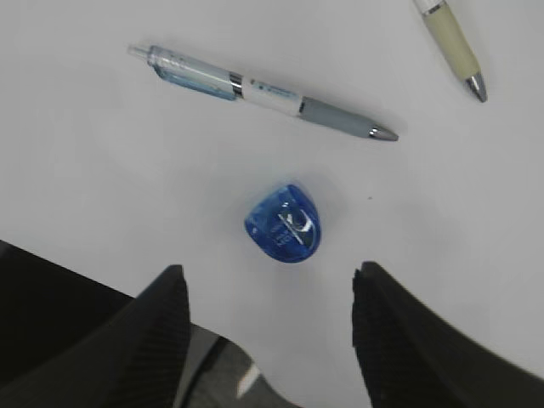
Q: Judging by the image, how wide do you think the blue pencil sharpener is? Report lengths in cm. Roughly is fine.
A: 4 cm
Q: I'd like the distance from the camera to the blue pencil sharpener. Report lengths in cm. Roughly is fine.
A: 23 cm
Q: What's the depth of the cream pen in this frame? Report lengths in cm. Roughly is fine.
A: 21 cm
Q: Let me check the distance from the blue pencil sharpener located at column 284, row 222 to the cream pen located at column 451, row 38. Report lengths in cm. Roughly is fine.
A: 13 cm
